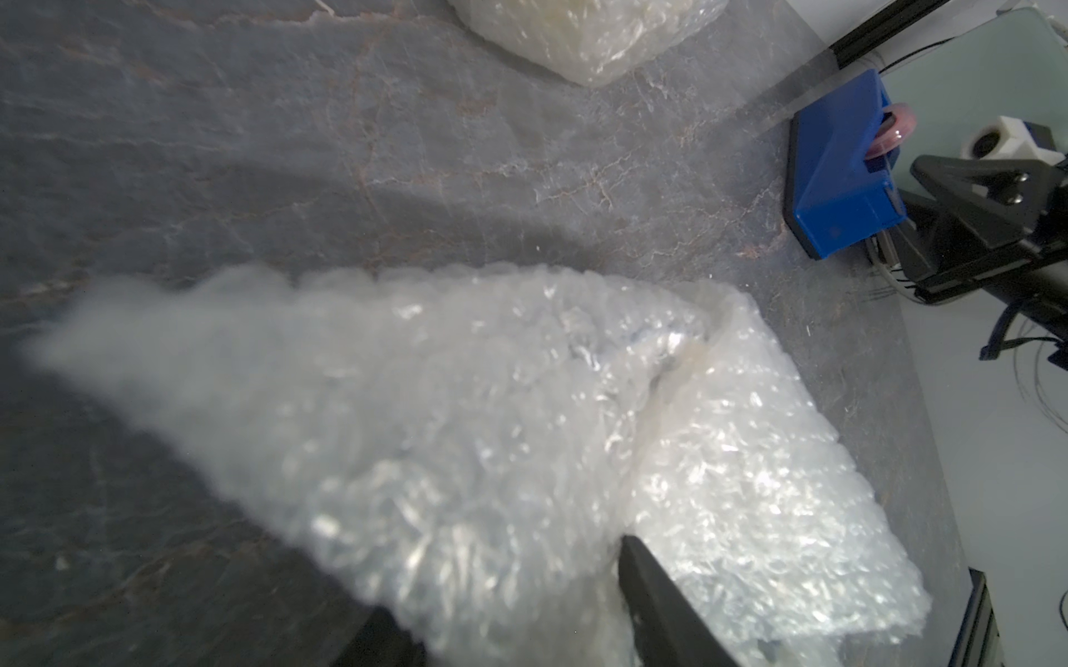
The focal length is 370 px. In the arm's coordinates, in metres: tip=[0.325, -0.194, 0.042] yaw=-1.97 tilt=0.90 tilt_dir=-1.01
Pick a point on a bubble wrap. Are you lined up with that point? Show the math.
Bubble wrap: at (587, 38)
Where the gripper would land if it went straight down: (530, 546)
Gap right in the image ≈ 0.012 m
Gap up in the image ≈ 0.143 m
Image right, in the arm's axes = (cos(yaw), sin(yaw)) = (cos(-1.97), sin(-1.97)) = (-0.389, -0.921)
Image up, in the arm's axes = (-sin(yaw), cos(yaw)) = (0.921, -0.389)
Move = gap right * image right + gap up * image up = 0.012 * (-0.389, -0.921) + 0.143 * (0.921, -0.389) = (0.127, -0.067) m
Goal = tip + move = (0.325, -0.194) + (0.127, -0.067) = (0.452, -0.261) m
Distance to move = sqrt(0.127^2 + (-0.067)^2) = 0.144 m
Lined up (within 0.02 m)? 0.144 >= 0.02, so no
